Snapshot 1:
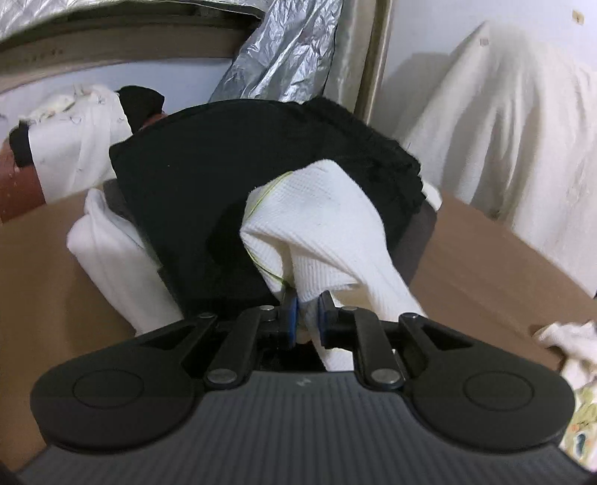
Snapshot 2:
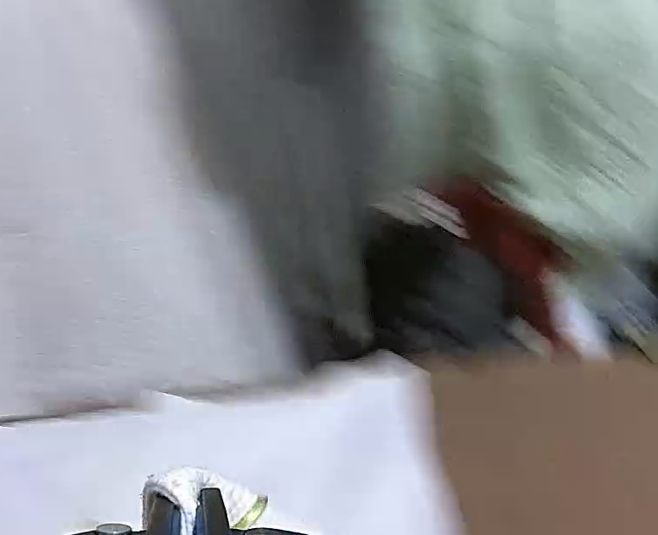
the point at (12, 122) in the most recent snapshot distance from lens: 72cm
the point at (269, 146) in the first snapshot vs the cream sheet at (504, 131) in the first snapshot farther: The cream sheet at (504, 131) in the first snapshot
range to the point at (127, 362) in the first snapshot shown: 6cm
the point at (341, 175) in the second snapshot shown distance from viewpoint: 84cm
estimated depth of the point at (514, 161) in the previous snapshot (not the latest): 58cm
